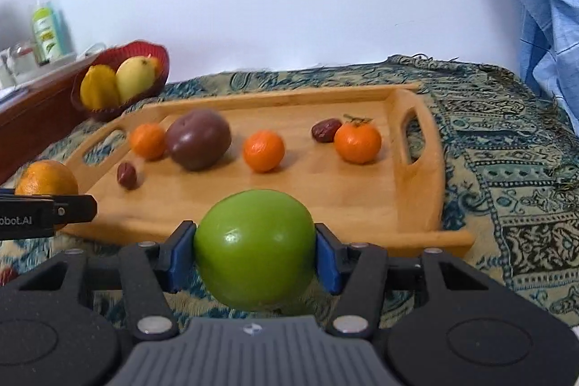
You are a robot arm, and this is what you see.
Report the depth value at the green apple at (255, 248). 111 mm
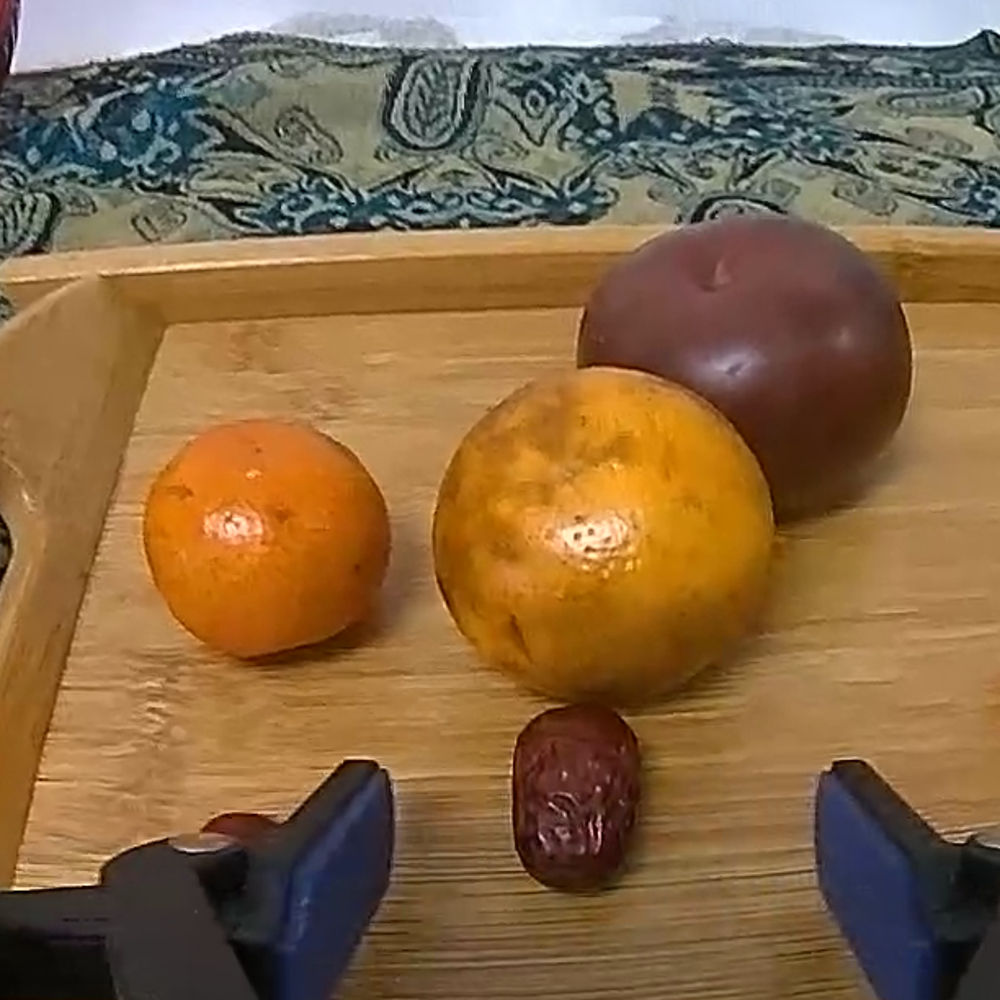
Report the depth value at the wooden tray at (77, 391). 246 mm
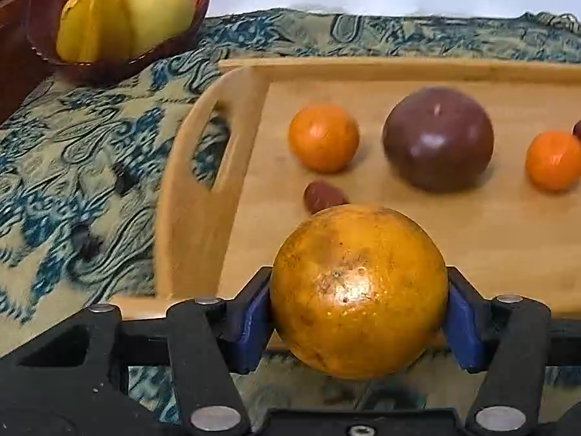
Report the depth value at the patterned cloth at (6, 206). 275 mm
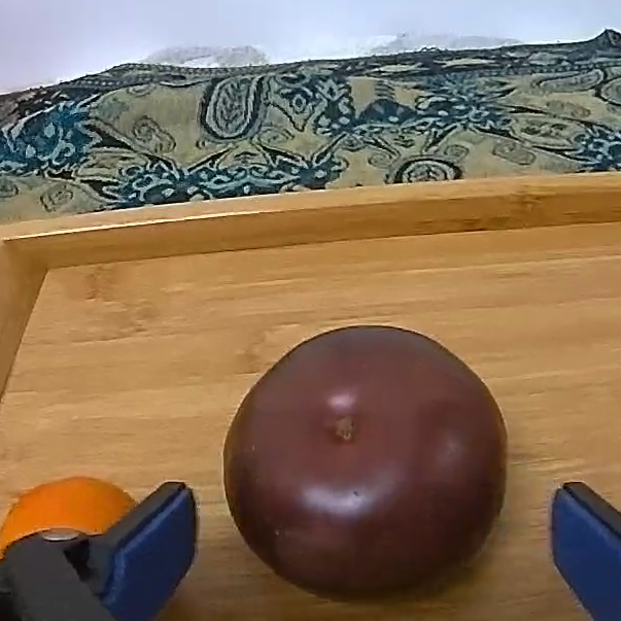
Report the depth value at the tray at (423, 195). 278 mm
